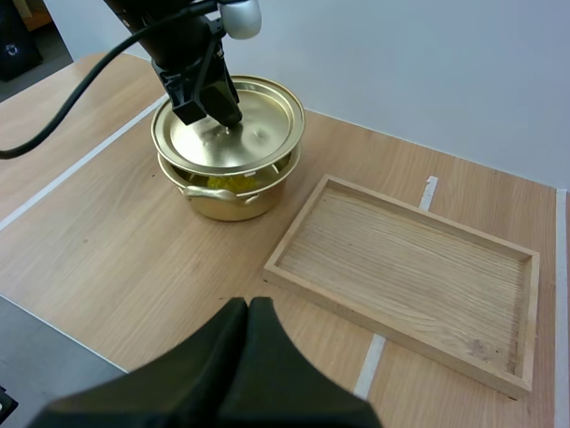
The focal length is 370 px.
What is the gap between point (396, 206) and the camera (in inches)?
17.16

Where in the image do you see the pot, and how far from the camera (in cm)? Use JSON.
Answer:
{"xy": [223, 199], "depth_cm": 35.3}

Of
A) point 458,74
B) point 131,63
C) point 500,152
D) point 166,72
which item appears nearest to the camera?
point 166,72

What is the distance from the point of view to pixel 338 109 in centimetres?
56.8

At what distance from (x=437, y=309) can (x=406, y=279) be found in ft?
0.14

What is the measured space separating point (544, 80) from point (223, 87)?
14.28 inches

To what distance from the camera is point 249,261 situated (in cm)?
40.9

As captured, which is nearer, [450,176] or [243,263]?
[243,263]

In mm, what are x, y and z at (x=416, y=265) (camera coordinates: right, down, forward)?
(145, 57, 398)

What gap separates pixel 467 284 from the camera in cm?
38.3

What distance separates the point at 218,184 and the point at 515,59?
364mm

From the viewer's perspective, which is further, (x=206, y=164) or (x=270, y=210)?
(x=270, y=210)

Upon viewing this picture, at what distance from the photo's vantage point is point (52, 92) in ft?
2.03

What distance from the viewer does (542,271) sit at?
404mm

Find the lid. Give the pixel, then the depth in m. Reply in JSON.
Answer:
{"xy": [231, 127], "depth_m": 0.403}

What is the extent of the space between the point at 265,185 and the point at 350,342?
0.18 meters

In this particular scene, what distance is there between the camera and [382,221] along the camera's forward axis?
43.7 cm

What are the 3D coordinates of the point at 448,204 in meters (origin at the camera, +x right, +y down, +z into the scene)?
(0.214, -0.013, 0.468)

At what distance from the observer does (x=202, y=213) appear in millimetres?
442
